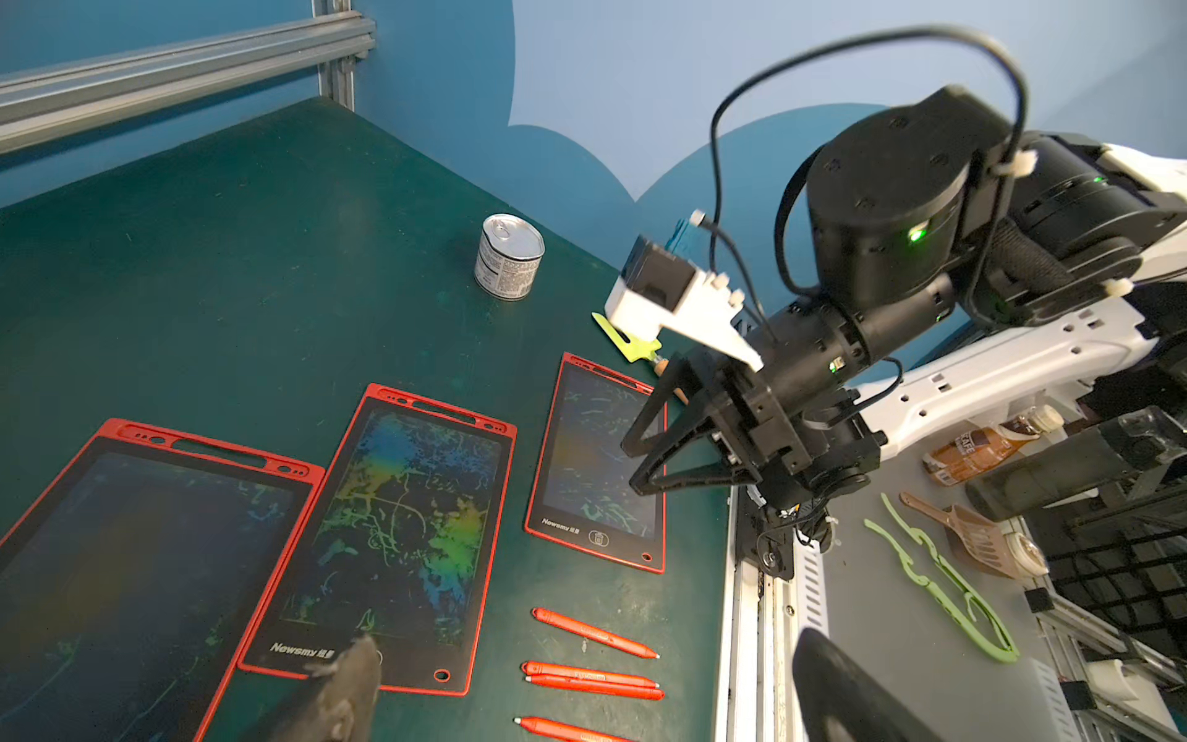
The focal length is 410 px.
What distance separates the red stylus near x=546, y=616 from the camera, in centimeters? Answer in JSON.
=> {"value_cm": 33.6}
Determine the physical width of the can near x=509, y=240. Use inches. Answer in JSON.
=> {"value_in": 2.8}
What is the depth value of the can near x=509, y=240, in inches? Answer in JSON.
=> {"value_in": 18.7}
